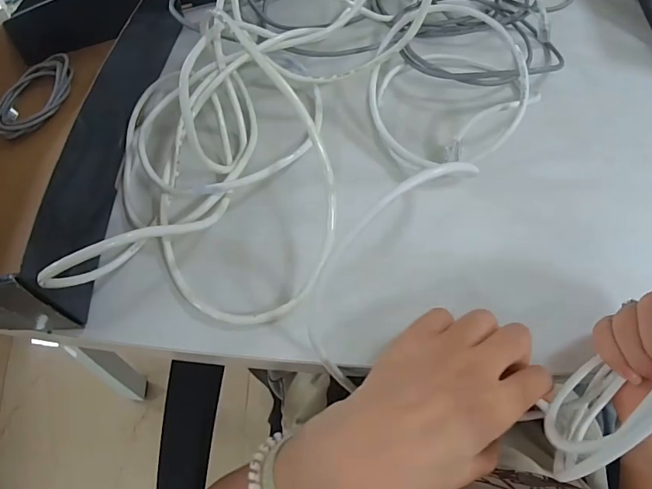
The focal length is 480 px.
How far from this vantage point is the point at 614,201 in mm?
298

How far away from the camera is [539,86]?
368mm

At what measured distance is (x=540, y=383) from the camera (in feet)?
0.723

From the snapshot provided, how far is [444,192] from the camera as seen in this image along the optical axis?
0.314 m

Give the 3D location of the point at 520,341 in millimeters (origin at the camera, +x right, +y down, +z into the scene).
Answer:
(100, 50, 228)

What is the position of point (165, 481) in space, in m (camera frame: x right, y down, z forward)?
(-0.167, 0.218, 0.401)

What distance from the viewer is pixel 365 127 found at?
35.5cm

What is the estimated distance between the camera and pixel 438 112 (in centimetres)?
35.4

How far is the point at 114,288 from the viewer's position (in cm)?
31.7

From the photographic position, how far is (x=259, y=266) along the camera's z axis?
0.306 meters

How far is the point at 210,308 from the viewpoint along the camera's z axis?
0.968ft

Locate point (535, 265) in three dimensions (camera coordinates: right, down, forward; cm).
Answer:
(13.3, 1.2, 28.4)
